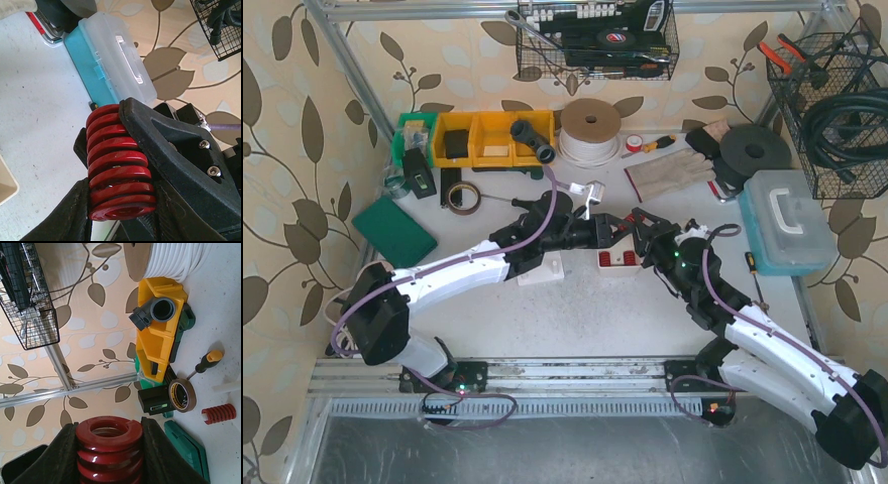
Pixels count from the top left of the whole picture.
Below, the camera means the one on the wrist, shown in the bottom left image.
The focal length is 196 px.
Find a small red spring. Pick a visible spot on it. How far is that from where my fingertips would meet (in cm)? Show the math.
Where the fingertips would meet: pixel (106, 429), depth: about 9.6 cm
Small red spring: pixel (218, 413), depth: about 35.3 cm
Ahead = object depth - fingertip depth = 35.3 - 9.6 = 25.7 cm
Right of the fingertips: about 20.7 cm
Down from the fingertips: about 6.1 cm
Distance = sqrt(ahead^2 + right^2 + down^2) = sqrt(25.7^2 + 20.7^2 + 6.1^2) = 33.6 cm
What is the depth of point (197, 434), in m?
0.562
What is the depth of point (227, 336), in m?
0.358
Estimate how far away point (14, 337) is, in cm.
65.8
